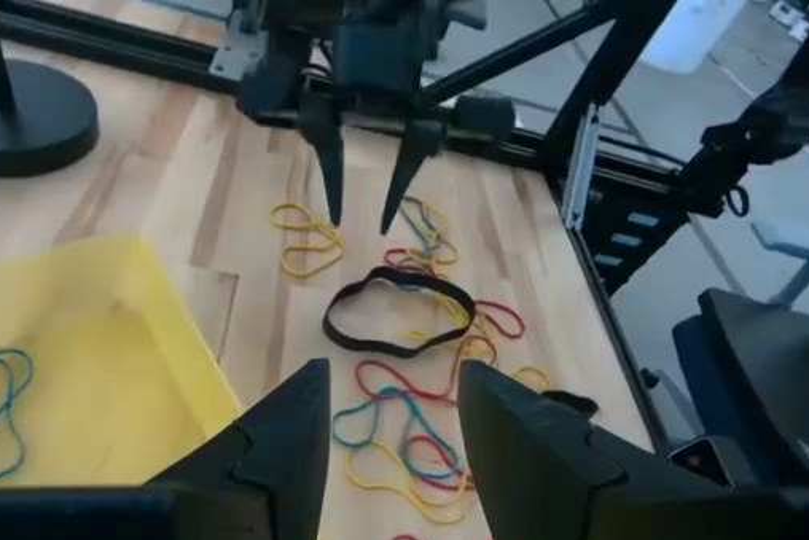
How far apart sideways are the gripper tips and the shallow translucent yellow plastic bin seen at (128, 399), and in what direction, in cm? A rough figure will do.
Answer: Approximately 16 cm to the left.
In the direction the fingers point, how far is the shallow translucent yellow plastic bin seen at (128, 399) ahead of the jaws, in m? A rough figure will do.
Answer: It's 0.19 m.
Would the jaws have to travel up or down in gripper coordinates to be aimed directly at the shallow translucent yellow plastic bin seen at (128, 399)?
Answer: Move the gripper down.
